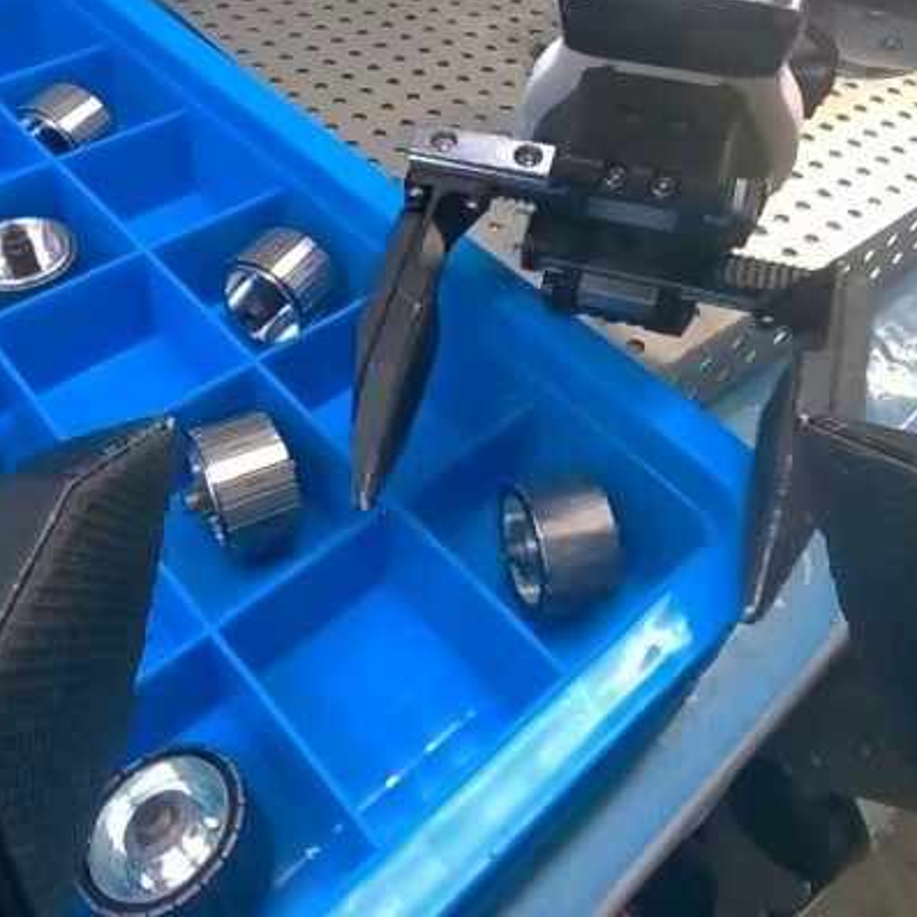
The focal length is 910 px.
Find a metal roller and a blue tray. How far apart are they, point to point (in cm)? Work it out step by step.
Metal roller: at (243, 483), depth ≈ 22.2 cm
Blue tray: at (403, 726), depth ≈ 20.8 cm
Difference across the image ≈ 6.7 cm
Depth difference = 22.2 − 20.8 = 1.4 cm
Total distance = √(difference across the image² + depth difference²) = √(6.7² + 1.4²) = 6.8 cm
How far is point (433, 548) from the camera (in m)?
0.207
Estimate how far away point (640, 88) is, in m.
0.176
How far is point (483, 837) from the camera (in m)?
0.156
